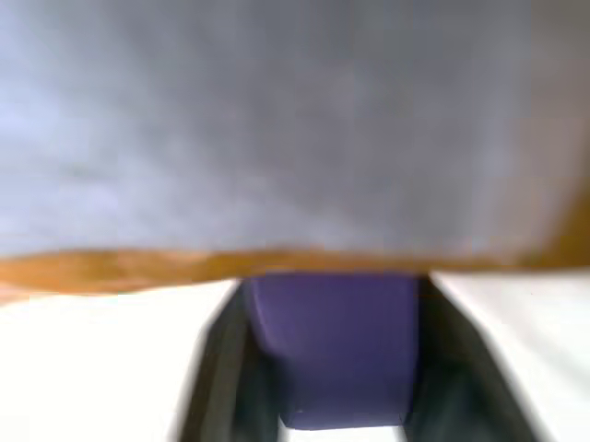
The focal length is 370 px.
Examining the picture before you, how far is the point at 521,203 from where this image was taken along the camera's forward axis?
76mm

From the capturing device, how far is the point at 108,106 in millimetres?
69

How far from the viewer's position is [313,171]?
0.07 metres

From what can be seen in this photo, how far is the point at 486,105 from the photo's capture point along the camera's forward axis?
0.204 ft

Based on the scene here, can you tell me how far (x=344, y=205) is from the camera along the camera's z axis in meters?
0.07

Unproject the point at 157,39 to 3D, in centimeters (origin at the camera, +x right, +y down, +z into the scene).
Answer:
(-2.4, -3.3, 6.3)

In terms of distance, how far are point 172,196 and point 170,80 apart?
0.076ft

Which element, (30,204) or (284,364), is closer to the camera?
(284,364)

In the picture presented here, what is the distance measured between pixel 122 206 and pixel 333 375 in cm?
5.6

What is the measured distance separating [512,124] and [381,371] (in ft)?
0.16

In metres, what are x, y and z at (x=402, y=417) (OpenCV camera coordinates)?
(0.019, 0.034, 0.062)

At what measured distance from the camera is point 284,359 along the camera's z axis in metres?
0.06

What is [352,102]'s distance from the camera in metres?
0.07

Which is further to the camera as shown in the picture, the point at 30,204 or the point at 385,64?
the point at 30,204

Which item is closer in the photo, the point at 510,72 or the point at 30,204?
the point at 510,72

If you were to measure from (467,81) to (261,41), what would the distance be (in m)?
0.04

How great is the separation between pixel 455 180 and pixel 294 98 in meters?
0.04

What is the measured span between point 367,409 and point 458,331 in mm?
20

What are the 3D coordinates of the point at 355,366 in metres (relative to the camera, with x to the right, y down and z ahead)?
(0.010, 0.024, 0.060)

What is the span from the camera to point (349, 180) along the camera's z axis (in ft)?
0.23

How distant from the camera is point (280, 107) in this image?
2.64 inches
